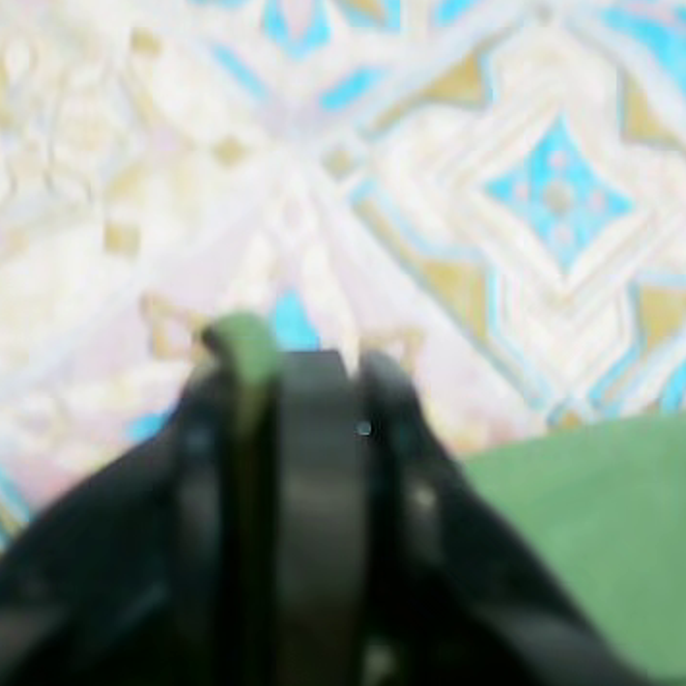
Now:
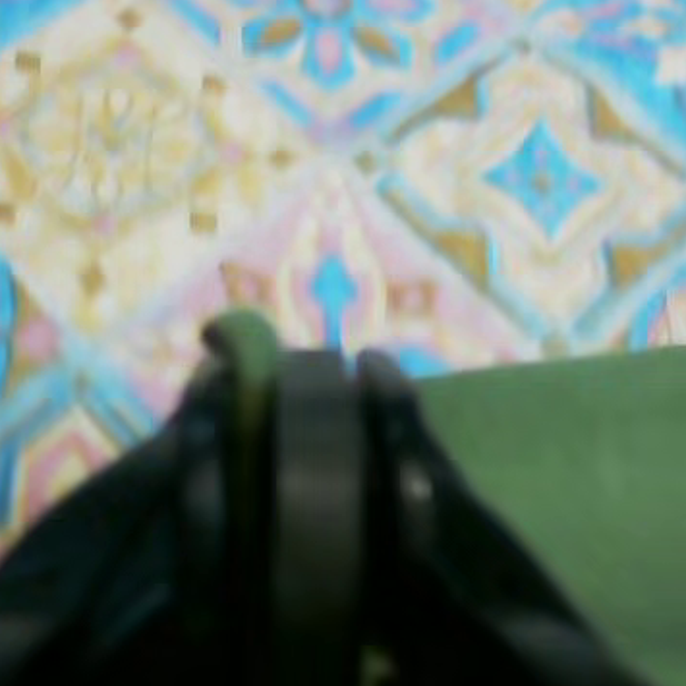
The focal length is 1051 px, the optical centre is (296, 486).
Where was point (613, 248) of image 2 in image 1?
[641, 290]
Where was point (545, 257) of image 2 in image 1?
[558, 301]
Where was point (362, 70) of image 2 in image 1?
[339, 34]
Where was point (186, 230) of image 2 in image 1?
[98, 249]
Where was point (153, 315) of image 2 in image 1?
[48, 370]
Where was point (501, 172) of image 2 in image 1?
[508, 183]
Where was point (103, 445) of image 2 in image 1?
out of view
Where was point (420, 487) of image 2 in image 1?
on the gripper
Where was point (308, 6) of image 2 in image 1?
out of view
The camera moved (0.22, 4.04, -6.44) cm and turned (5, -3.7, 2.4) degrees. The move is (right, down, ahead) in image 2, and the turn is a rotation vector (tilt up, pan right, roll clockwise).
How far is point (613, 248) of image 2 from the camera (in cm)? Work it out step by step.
Match in image 1: (641, 290)
Lens distortion: small
Corrected for the turn = (641, 290) rotated by (-5, 3.7, -2.4) degrees = (706, 364)
Disparity in y = 364 - 248 = 116 px
Pixels from centre = 364 - 486 = -122 px
Depth = (focal length * move down - pixels from centre * move ahead) / disparity = (1051 * 4.04 - (-122) * (-6.44)) / 116 = (4246.04 - 785.68) / 116 = 3460.36 / 116 = 29.8 cm
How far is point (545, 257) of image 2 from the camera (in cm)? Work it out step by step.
Match in image 1: (558, 301)
Lens distortion: small
Corrected for the turn = (558, 301) rotated by (-5, 3.7, -2.4) degrees = (622, 380)
Disparity in y = 380 - 257 = 123 px
Pixels from centre = 380 - 486 = -106 px
Depth = (focal length * move down - pixels from centre * move ahead) / disparity = (1051 * 4.04 - (-106) * (-6.44)) / 123 = (4246.04 - 682.64) / 123 = 3563.4 / 123 = 29.0 cm
